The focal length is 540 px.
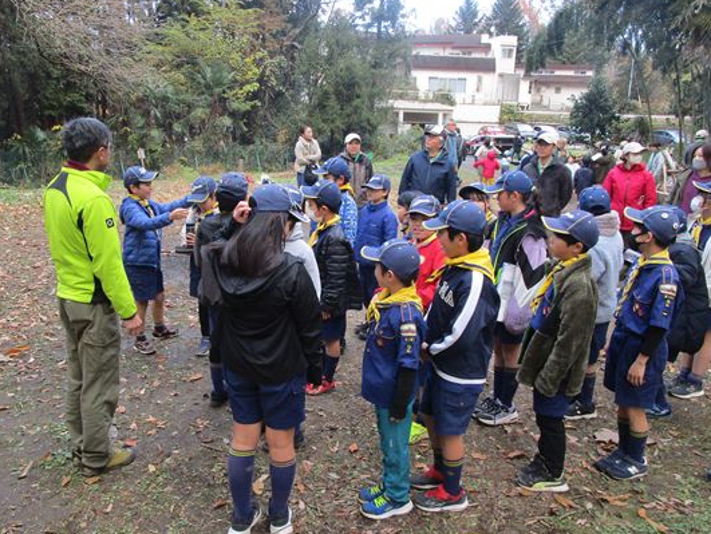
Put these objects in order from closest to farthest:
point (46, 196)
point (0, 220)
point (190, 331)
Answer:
point (46, 196) < point (190, 331) < point (0, 220)

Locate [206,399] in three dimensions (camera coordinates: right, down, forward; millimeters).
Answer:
(-1388, 1236, 5024)

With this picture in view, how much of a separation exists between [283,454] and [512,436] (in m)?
2.28

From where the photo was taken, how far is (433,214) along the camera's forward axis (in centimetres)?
443

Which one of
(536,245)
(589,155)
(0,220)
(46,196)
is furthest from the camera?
(589,155)

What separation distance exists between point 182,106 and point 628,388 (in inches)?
921

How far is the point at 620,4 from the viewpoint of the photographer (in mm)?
16294

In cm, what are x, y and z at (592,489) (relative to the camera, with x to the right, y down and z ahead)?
(169, 159, 399)

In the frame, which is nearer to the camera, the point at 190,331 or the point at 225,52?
the point at 190,331

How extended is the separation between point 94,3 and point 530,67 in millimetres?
24724

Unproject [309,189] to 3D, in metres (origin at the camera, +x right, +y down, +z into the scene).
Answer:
(-0.44, -0.74, 5.16)

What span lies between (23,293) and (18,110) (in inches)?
670

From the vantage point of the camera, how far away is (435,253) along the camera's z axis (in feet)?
14.5

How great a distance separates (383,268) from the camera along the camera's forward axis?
3.28 meters

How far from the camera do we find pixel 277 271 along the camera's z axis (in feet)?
9.47

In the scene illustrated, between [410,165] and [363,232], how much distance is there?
229 cm

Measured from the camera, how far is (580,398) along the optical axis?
16.3ft

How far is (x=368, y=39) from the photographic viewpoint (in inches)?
1324

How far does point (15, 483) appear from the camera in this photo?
380 centimetres

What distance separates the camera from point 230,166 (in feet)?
79.0

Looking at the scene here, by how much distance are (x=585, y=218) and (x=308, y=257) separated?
1851mm

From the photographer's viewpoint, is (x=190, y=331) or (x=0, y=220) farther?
(x=0, y=220)

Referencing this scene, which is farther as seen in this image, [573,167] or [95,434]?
[573,167]
